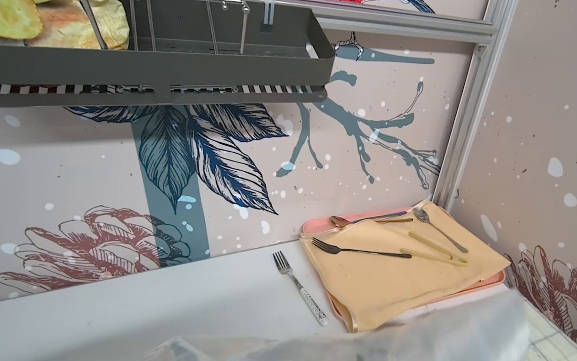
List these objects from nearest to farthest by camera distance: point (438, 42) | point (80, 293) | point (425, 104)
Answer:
1. point (80, 293)
2. point (438, 42)
3. point (425, 104)

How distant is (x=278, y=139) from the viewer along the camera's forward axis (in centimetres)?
63.6

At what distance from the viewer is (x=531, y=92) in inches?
21.41

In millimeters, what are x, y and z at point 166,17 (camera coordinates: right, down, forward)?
(-136, -177, 425)

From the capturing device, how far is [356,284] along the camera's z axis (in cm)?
57.6

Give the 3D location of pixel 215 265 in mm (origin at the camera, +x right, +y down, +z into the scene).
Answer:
(-131, 150, 635)

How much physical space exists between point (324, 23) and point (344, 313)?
430 millimetres

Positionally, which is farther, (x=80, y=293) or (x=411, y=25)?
(x=80, y=293)

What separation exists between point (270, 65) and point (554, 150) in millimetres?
521

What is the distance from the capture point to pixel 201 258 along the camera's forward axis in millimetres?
684

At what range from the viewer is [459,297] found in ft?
1.792

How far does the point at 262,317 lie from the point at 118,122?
35.8 cm

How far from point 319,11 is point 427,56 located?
0.282 metres

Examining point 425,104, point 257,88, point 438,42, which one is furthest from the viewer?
point 425,104

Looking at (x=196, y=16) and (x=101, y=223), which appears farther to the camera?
(x=101, y=223)

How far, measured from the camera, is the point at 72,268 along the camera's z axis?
0.622 m

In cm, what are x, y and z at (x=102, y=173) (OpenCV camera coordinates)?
(-28.4, -0.8, 57.8)

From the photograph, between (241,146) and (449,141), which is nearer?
(241,146)

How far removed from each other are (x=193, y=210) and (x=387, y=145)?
1.392ft

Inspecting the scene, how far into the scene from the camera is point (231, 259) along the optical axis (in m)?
0.647

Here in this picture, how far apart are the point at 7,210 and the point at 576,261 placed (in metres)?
0.928

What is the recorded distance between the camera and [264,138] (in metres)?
0.628

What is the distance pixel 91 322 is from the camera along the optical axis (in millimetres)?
540
